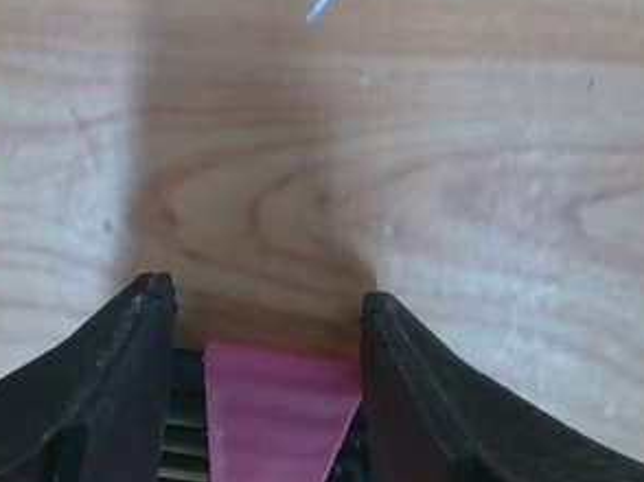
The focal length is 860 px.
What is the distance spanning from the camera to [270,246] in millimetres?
151

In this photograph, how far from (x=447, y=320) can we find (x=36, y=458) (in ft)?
0.32

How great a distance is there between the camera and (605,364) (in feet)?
0.52

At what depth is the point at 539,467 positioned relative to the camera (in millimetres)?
77

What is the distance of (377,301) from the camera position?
138mm

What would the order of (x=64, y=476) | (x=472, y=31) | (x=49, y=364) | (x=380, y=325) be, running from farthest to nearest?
(x=472, y=31)
(x=380, y=325)
(x=49, y=364)
(x=64, y=476)

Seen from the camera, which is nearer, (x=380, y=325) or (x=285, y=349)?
(x=380, y=325)

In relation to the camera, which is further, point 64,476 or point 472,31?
point 472,31

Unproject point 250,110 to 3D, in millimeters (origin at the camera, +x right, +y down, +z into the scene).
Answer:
(-12, -22, 145)

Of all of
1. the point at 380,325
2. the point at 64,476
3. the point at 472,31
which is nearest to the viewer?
the point at 64,476

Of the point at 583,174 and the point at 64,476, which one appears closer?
the point at 64,476

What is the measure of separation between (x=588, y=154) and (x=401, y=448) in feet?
0.24

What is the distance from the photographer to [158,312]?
5.11 inches

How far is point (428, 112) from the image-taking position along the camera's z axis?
147 millimetres

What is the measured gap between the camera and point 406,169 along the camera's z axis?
0.490ft

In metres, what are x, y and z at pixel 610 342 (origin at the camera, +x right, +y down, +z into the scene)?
(0.052, 0.018, 0.159)

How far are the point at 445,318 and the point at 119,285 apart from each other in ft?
0.19

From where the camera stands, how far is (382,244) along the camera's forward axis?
0.15 meters

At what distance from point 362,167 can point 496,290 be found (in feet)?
0.11

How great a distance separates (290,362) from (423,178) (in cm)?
3.9

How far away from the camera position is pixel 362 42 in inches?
5.67

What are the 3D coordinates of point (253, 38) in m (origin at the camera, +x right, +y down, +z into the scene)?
(-0.012, -0.034, 0.143)

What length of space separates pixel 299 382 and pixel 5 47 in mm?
76
